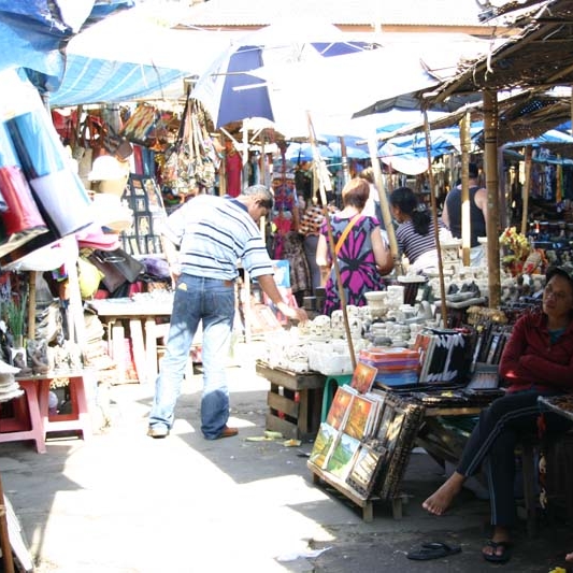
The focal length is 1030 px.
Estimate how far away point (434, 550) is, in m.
5.340
